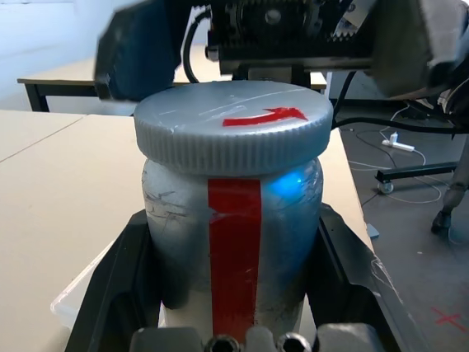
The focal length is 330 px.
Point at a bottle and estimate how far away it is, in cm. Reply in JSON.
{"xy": [232, 239], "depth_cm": 8.4}
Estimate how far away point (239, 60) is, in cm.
15.2
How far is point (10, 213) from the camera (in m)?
0.42
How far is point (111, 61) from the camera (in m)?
0.09
